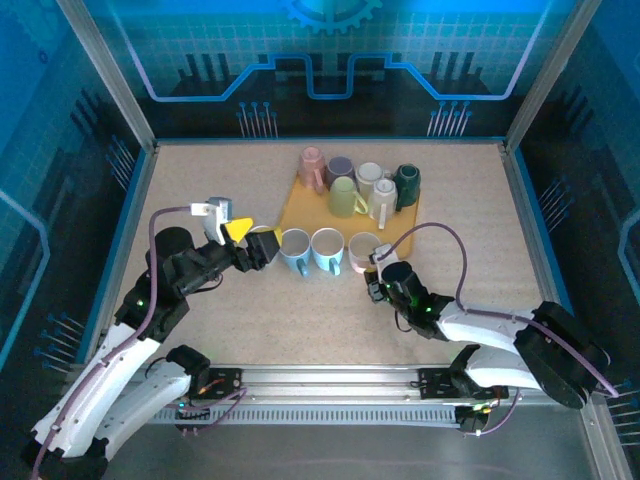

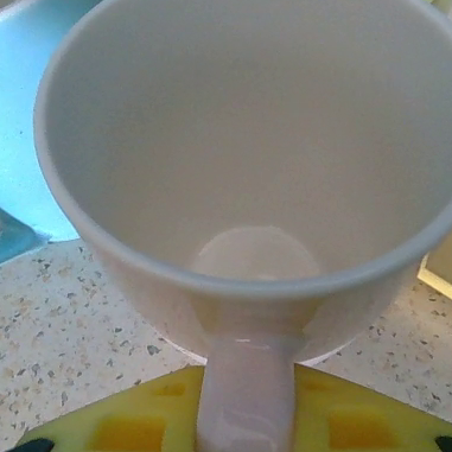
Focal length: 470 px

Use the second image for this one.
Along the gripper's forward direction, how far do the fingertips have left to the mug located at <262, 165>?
70 mm
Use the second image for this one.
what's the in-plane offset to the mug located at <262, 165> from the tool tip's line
Right: 7 mm / up: 22 mm
